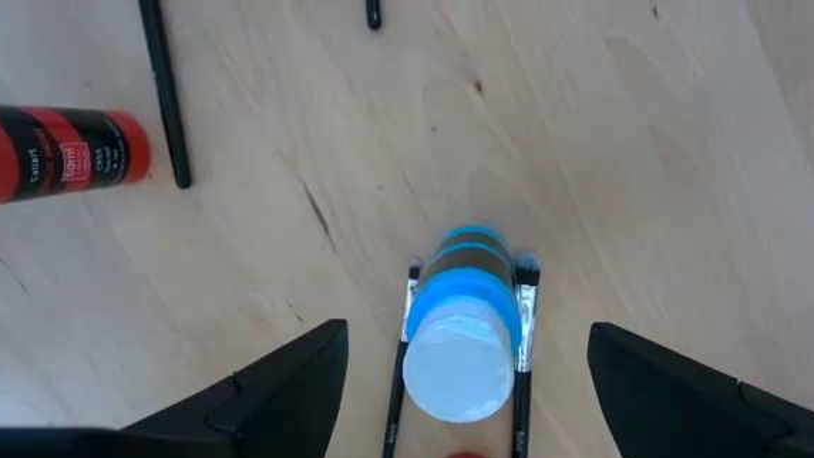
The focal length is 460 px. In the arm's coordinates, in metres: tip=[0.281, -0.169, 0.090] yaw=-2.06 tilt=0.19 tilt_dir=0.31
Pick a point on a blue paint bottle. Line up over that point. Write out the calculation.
Blue paint bottle: pixel (460, 373)
Spot straight below the gripper: (466, 340)
Error right in the image ≈ -0.001 m
Error up in the image ≈ -0.009 m
Image right, in the arm's axes = (cos(yaw), sin(yaw)) = (cos(-2.06), sin(-2.06)) = (-0.470, -0.883)
Image up, in the arm's axes = (-sin(yaw), cos(yaw)) = (0.883, -0.470)
Move = error right · image right + error up · image up = -0.001 · (-0.470, -0.883) + (-0.009) · (0.883, -0.470) = (-0.007, 0.005) m
Target = tip + move = (0.281, -0.169) + (-0.007, 0.005) = (0.274, -0.164) m
Length of the move = √((-0.007)² + 0.005²) = 0.009 m
Already lined up (within 0.02 m)? 0.009 < 0.02, so yes
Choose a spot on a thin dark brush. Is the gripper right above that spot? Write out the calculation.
Thin dark brush: pixel (390, 413)
Spot straight below the gripper: (466, 340)
Error right in the image ≈ -0.042 m
Error up in the image ≈ -0.080 m
Image right, in the arm's axes = (cos(yaw), sin(yaw)) = (cos(-2.06), sin(-2.06)) = (-0.470, -0.883)
Image up, in the arm's axes = (-sin(yaw), cos(yaw)) = (0.883, -0.470)
Move = error right · image right + error up · image up = -0.042 · (-0.470, -0.883) + (-0.080) · (0.883, -0.470) = (-0.051, 0.075) m
Target = tip + move = (0.281, -0.169) + (-0.051, 0.075) = (0.230, -0.094) m
Length of the move = √((-0.051)² + 0.075²) = 0.091 m
Lined up (within 0.02 m)? 0.091 ≥ 0.02, so no
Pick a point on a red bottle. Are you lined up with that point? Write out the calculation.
Red bottle: pixel (50, 154)
Spot straight below the gripper: (466, 340)
Error right in the image ≈ -0.150 m
Error up in the image ≈ 0.045 m
Image right, in the arm's axes = (cos(yaw), sin(yaw)) = (cos(-2.06), sin(-2.06)) = (-0.470, -0.883)
Image up, in the arm's axes = (-sin(yaw), cos(yaw)) = (0.883, -0.470)
Move = error right · image right + error up · image up = -0.150 · (-0.470, -0.883) + 0.045 · (0.883, -0.470) = (0.110, 0.111) m
Target = tip + move = (0.281, -0.169) + (0.110, 0.111) = (0.391, -0.058) m
Length of the move = √(0.110² + 0.111²) = 0.156 m
Lined up (within 0.02 m)? 0.156 ≥ 0.02, so no
